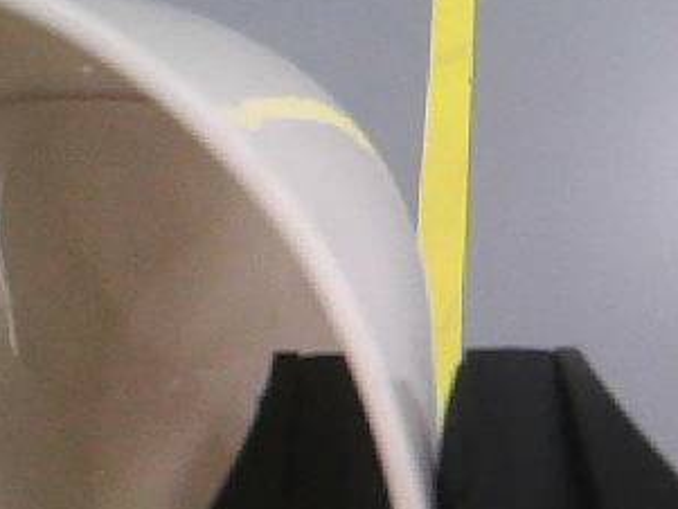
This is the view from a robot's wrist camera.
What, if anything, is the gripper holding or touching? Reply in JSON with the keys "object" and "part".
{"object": "white cup-like container", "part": "rim"}
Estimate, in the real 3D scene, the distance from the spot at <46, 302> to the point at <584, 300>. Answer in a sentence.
Measured point to point, the spot at <46, 302> and the point at <584, 300> are 39.8 in apart.
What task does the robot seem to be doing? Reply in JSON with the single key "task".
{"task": "grasping or moving a container"}
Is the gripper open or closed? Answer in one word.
Closed
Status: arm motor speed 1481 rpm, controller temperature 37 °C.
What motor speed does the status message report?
The status message reports an arm motor speed of 1481 rpm.
